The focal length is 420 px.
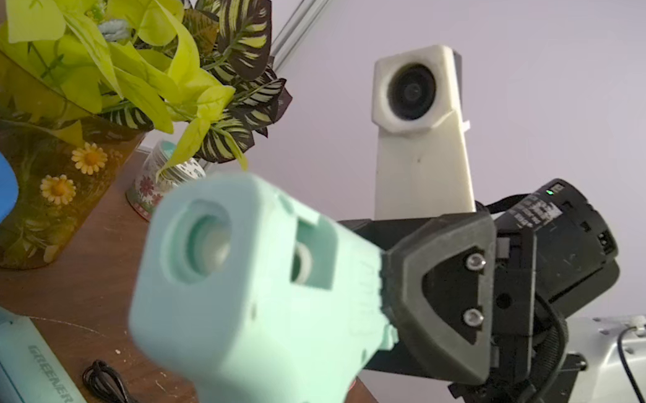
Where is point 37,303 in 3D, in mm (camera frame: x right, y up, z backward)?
(-245, -80, -321)

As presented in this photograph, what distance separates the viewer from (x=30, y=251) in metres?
0.338

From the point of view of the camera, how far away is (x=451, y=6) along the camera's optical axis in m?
0.758

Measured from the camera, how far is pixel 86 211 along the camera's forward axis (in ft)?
1.178

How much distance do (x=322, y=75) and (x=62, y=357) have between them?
0.646 meters

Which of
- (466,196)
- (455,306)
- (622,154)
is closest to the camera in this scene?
(455,306)

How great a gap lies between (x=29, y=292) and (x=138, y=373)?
11.6 centimetres

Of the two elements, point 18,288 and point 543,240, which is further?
point 18,288

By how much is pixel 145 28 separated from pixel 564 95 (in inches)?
24.17

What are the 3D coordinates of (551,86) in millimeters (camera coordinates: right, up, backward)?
(330, 148, -703)

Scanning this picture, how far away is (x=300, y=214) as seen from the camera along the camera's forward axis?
88 millimetres

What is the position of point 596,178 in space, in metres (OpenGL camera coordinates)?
(0.392, 0.022, -0.677)

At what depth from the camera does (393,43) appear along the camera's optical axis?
782mm

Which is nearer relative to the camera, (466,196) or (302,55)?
(466,196)

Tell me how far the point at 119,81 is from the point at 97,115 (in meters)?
0.043

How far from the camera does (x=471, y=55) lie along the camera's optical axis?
2.439 ft

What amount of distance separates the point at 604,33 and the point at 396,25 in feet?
0.956

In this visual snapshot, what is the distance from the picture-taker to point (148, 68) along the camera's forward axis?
0.285 meters

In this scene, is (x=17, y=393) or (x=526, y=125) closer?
(x=17, y=393)

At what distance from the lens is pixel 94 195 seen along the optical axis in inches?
13.88

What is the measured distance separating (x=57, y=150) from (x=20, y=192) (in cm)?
4.8

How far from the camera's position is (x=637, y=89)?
66.9 cm

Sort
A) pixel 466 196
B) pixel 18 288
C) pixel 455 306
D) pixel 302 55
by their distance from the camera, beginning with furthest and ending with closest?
pixel 302 55, pixel 18 288, pixel 466 196, pixel 455 306
